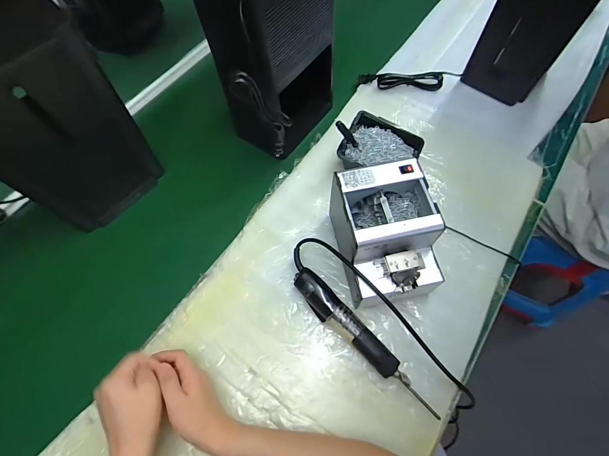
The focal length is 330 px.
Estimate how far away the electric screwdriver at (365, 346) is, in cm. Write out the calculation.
Edge pixels: (297, 273), (438, 419)
Actual span across the line of sight ≈ 30.6 cm
Span in pixels = √((438 - 297)² + (419 - 273)²) = 203 px
Depth = focal length · actual span / span in pixels = 330 · 30.6 / 203 = 49.7 cm
